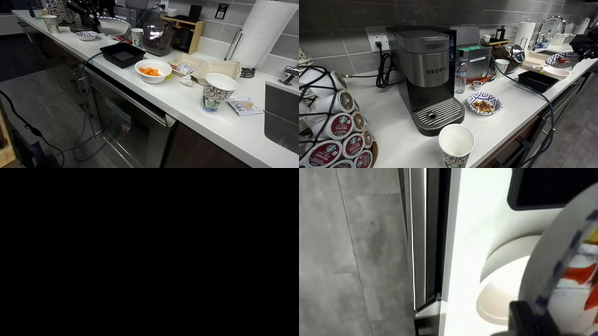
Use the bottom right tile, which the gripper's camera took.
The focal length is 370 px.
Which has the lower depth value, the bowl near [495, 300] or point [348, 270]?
the bowl near [495, 300]
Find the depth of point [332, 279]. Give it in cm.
approx. 177.1 centimeters
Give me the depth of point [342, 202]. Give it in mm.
approx. 1432 millimeters
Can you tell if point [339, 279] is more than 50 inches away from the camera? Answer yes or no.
yes
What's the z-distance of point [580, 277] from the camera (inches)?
approx. 7.5 inches
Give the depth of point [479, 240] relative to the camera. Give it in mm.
approx. 410 millimeters
